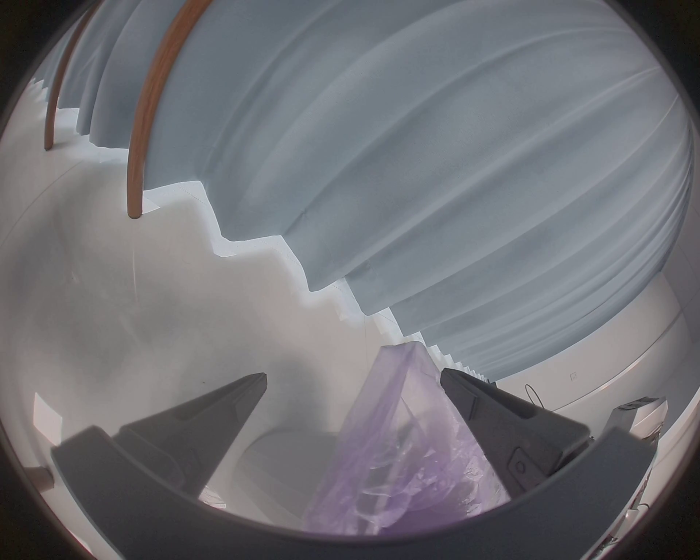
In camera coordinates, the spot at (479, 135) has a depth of 19.9 cm.
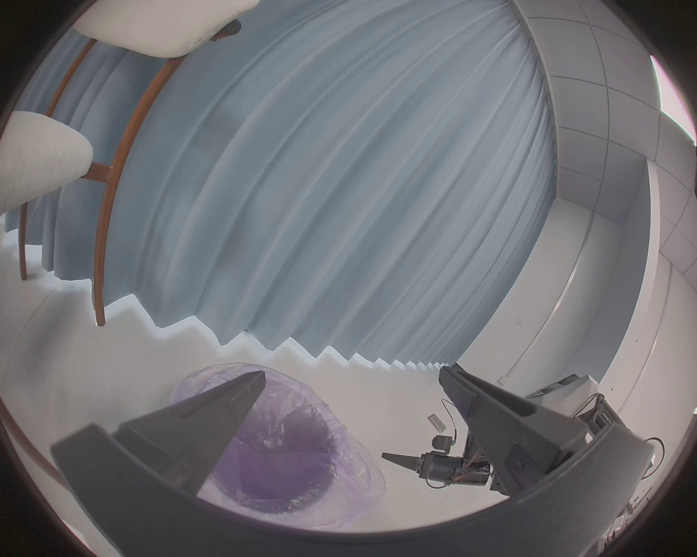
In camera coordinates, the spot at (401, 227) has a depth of 65.5 cm.
